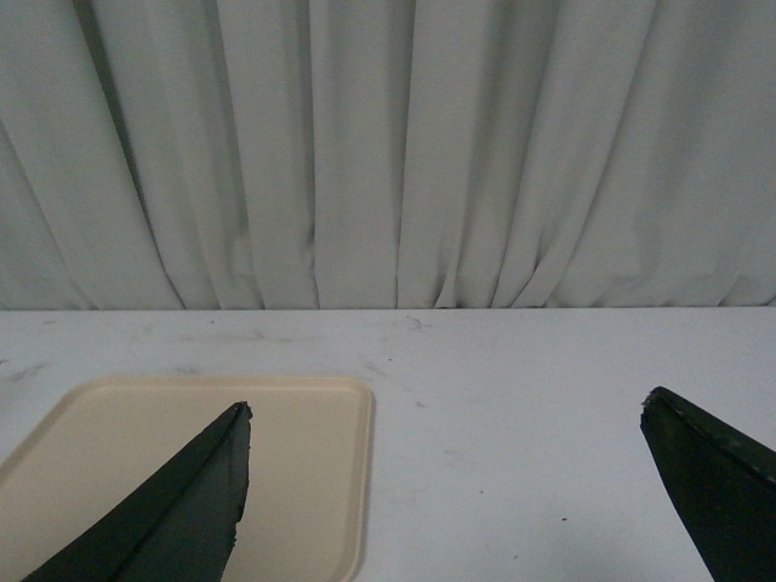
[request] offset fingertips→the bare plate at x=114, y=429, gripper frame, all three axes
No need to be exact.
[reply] Shift 26 centimetres to the left, 26 centimetres down and 25 centimetres forward.
